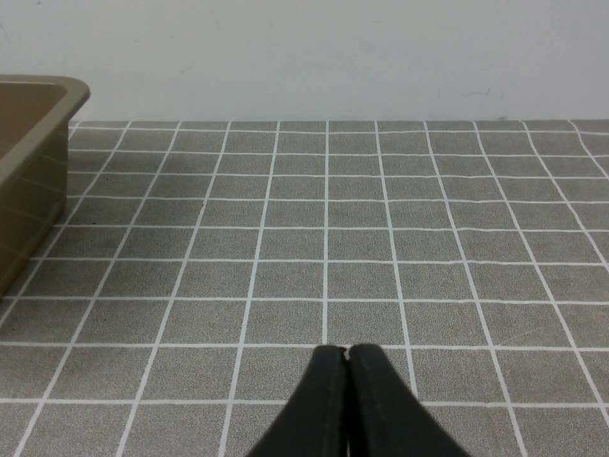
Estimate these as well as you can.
The range from the camera to the surface at [531, 365] is 0.31 meters.
In camera coordinates, the surface at [342, 72] has a depth of 0.56 meters.
The estimated depth of the surface at [364, 109] from the camera is 0.58 meters.
When the surface at [220, 405] and the surface at [507, 110] are compared by distance to the camera, the closer is the surface at [220, 405].
